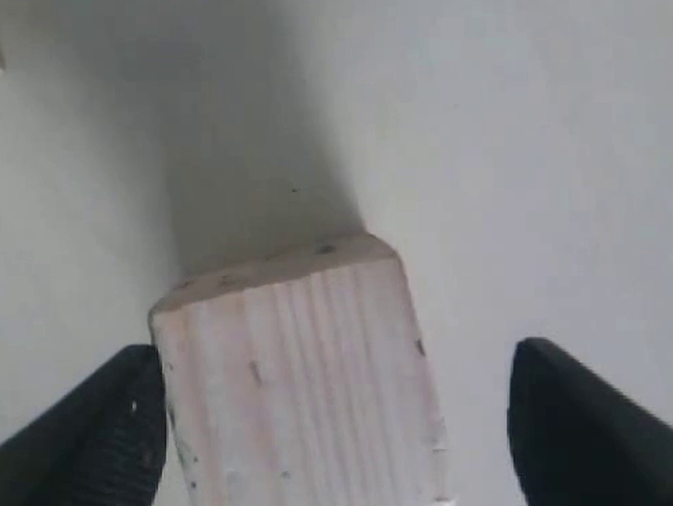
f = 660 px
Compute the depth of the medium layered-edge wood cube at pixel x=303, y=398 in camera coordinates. 124 millimetres
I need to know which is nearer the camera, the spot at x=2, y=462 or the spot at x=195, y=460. The spot at x=2, y=462
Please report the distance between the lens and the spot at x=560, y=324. 180 millimetres
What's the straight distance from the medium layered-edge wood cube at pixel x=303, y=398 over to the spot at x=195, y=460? 22 millimetres
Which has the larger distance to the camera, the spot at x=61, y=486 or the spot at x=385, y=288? The spot at x=385, y=288
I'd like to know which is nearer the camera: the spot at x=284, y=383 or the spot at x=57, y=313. The spot at x=284, y=383
